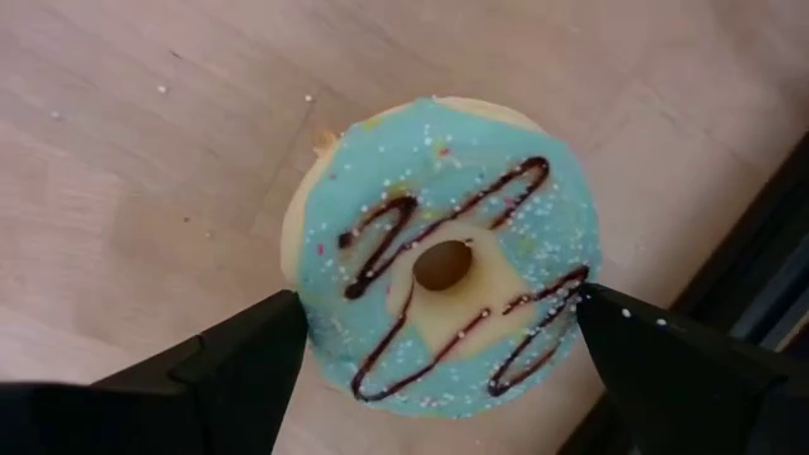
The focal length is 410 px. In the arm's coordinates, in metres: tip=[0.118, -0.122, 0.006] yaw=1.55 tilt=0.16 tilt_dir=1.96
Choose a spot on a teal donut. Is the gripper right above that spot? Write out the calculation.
Teal donut: at (440, 271)
Spot straight below the gripper: (447, 300)
Gap right in the picture ≈ -0.001 m
Gap up in the picture ≈ 0.008 m
Picture right, in the arm's axes = (cos(yaw), sin(yaw)) = (cos(1.55), sin(1.55)) = (0.021, 1.000)
Picture up, in the arm's axes = (-sin(yaw), cos(yaw)) = (-1.000, 0.021)
Move = gap right × picture right + gap up × picture up = -0.001 × (0.021, 1.000) + 0.008 × (-1.000, 0.021) = (-0.008, -0.001) m
New position = tip + move = (0.118, -0.122) + (-0.008, -0.001) = (0.110, -0.123) m
Length of the move = √((-0.008)² + (-0.001)²) = 0.008 m
Lined up (within 0.02 m)? 0.008 < 0.02, so yes
